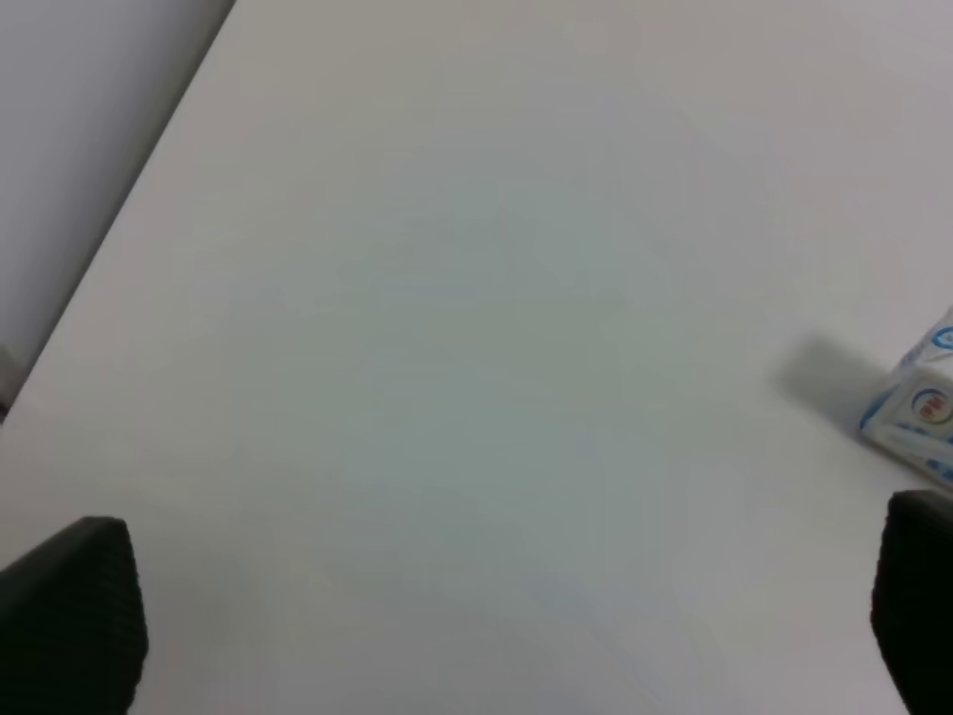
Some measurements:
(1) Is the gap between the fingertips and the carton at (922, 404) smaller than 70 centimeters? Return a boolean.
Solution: true
